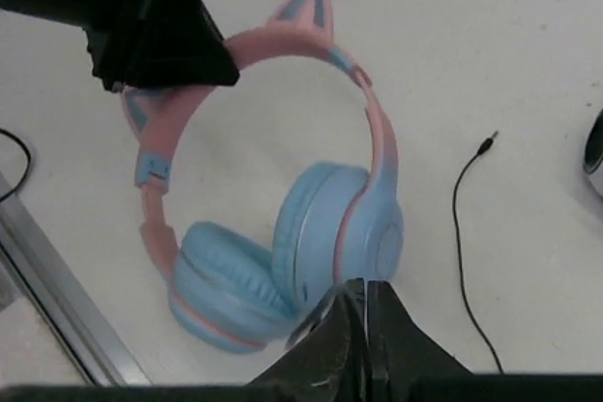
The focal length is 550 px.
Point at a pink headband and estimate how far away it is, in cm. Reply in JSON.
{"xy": [298, 30], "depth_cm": 35.1}
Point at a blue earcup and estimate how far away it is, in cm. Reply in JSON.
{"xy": [323, 193], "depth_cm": 29.5}
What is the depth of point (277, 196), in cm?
53.2
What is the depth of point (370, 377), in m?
0.081
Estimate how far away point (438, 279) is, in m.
0.494
